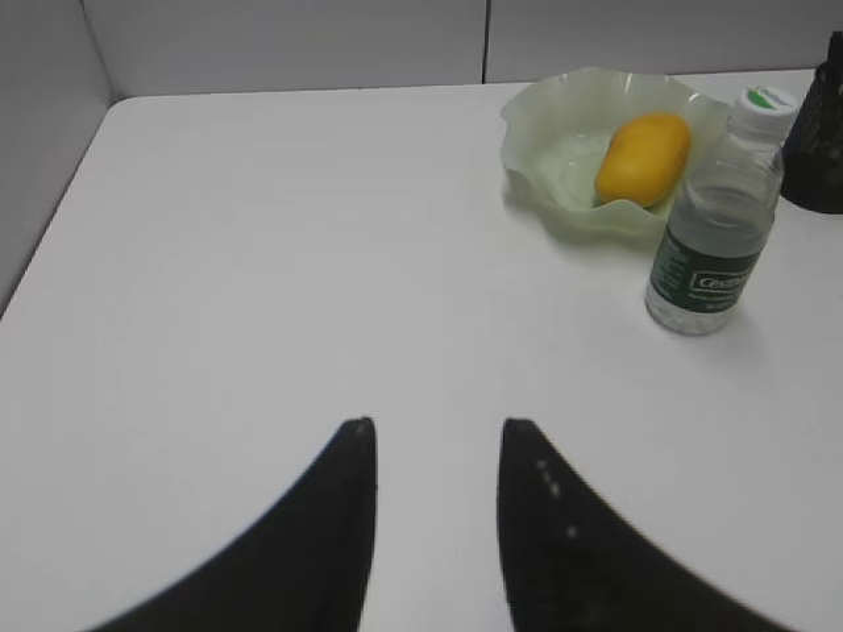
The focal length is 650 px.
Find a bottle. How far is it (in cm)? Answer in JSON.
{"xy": [711, 237], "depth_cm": 40.0}
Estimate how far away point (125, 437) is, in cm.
40.5
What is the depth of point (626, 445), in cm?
39.9
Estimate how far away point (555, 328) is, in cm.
46.4
